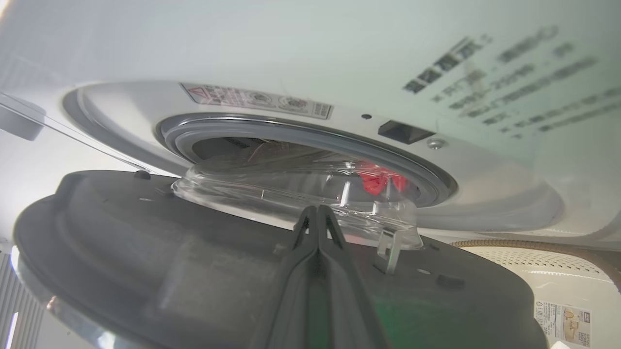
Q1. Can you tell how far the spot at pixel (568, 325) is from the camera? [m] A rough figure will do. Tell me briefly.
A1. Somewhere near 0.36m.

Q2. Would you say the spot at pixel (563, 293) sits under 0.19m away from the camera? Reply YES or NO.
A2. NO.

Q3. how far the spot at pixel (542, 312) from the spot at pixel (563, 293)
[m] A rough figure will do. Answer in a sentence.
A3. I get 0.05m.

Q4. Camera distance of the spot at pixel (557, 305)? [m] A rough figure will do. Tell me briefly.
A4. 0.36m from the camera.

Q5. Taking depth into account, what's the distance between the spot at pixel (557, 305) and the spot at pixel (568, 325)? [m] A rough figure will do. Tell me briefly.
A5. Best guess: 0.04m.

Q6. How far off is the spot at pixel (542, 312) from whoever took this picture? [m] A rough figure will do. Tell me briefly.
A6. Depth: 0.36m.

